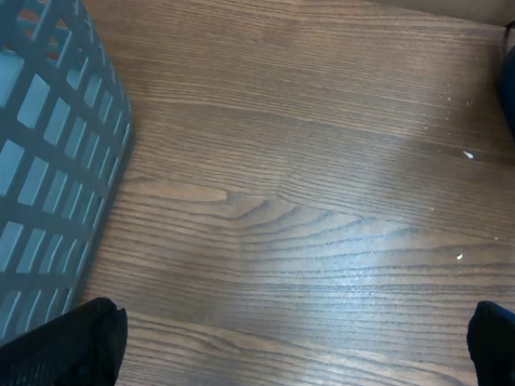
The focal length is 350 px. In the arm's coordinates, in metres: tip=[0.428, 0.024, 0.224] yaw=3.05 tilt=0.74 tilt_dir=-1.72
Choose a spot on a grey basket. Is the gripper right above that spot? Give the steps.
Grey basket: pixel (39, 136)
Where the gripper would land: (273, 304)
Offset right in the picture ≈ -0.128 m
Offset up in the picture ≈ 0.087 m
Picture right, in the arm's axes = (cos(yaw), sin(yaw)) = (cos(3.05), sin(3.05)) = (-0.996, 0.091)
Picture up, in the arm's axes = (-sin(yaw), cos(yaw)) = (-0.091, -0.996)
Move = offset right × picture right + offset up × picture up = -0.128 × (-0.996, 0.091) + 0.087 × (-0.091, -0.996) = (0.120, -0.098) m
Target = tip + move = (0.428, 0.024) + (0.120, -0.098) = (0.548, -0.074) m
Distance to move = √(0.120² + (-0.098)²) = 0.155 m
Lined up (within 0.02 m)? 0.155 ≥ 0.02, so no
